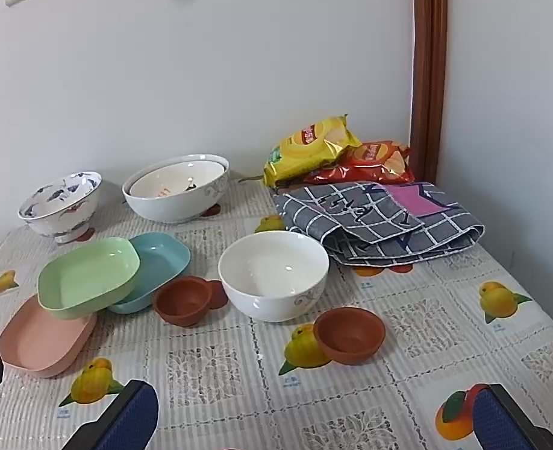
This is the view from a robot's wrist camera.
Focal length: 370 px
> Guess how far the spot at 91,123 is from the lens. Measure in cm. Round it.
Roughly 67 cm
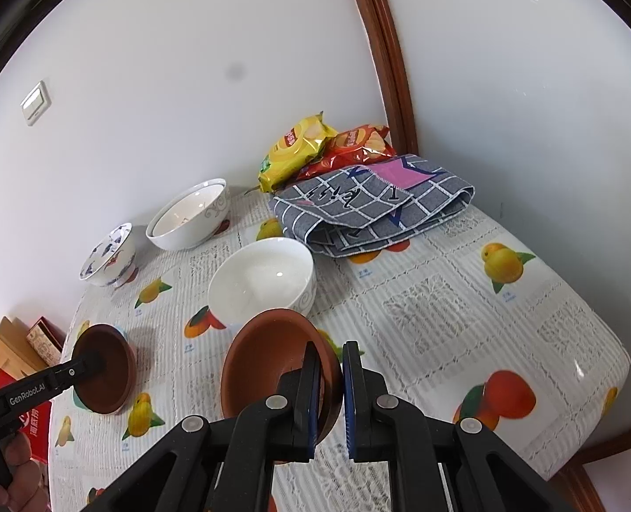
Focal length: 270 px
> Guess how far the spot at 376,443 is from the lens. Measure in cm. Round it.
Roughly 6 cm
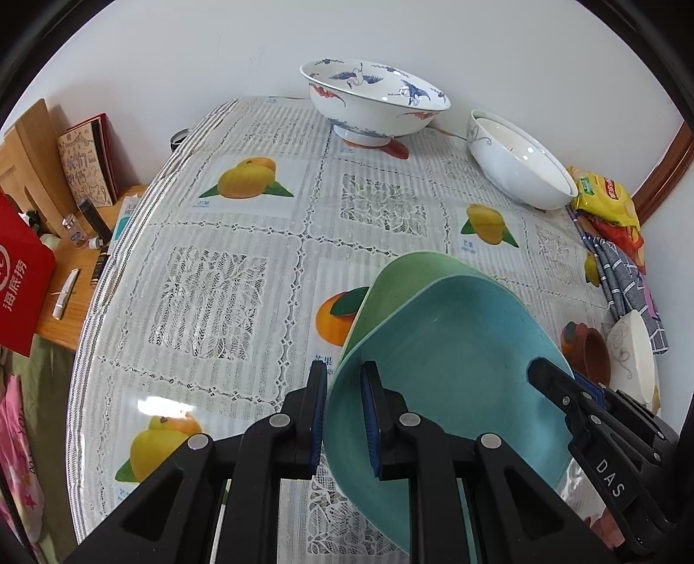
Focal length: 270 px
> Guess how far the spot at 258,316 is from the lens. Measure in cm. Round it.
Roughly 17 cm
